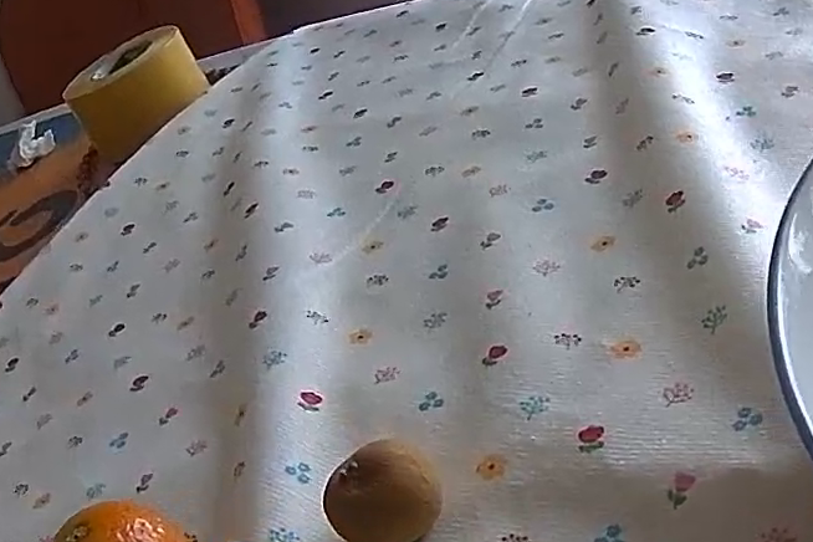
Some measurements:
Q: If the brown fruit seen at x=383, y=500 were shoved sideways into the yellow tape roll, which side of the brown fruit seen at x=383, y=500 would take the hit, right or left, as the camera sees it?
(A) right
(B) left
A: B
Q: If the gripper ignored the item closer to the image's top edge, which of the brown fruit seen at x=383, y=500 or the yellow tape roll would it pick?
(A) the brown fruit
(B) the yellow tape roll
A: A
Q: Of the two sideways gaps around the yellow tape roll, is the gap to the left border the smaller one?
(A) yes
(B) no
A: A
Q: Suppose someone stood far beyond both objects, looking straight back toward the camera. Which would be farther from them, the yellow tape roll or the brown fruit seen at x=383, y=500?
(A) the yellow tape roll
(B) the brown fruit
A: B
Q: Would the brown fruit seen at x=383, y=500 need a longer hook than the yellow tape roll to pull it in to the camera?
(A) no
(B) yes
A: A
